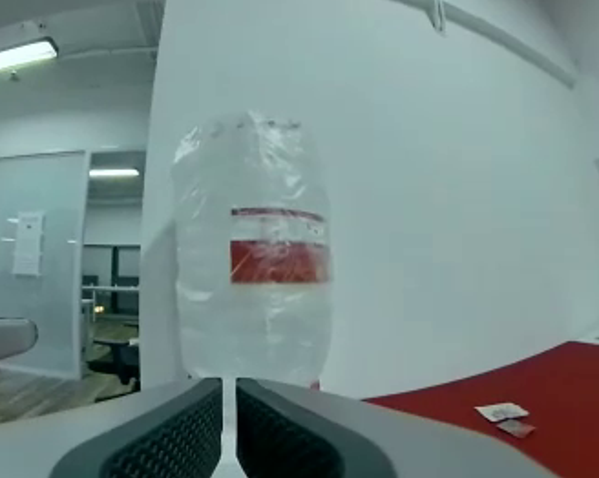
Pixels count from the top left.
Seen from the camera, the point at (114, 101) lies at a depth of 2.22 m.
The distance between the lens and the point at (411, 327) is 0.72 m.
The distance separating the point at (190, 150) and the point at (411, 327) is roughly 0.68 m.
